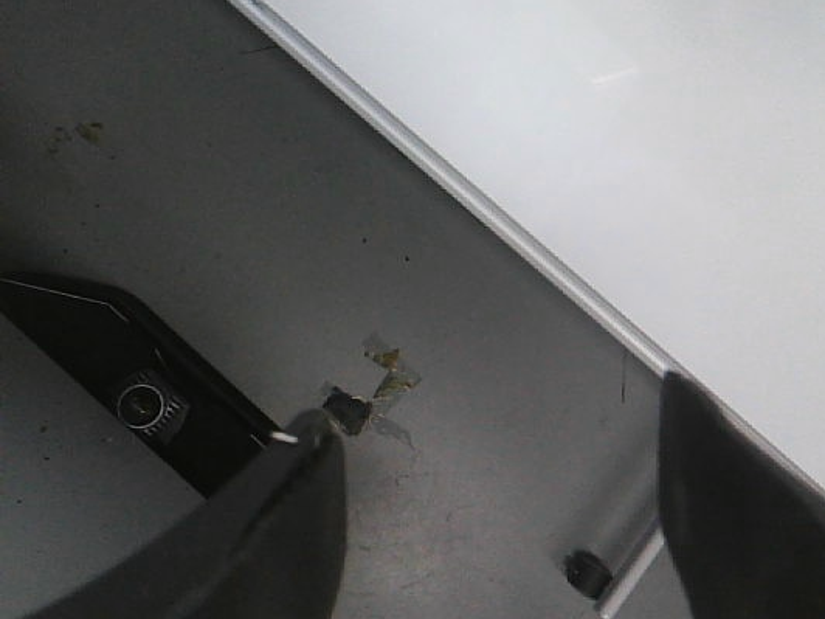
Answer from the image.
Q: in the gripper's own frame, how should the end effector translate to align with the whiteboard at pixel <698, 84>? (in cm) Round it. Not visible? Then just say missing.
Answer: Right: 9 cm, up: 2 cm.
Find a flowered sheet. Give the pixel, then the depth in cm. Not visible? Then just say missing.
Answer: missing
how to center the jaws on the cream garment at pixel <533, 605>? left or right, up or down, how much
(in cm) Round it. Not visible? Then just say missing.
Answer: missing
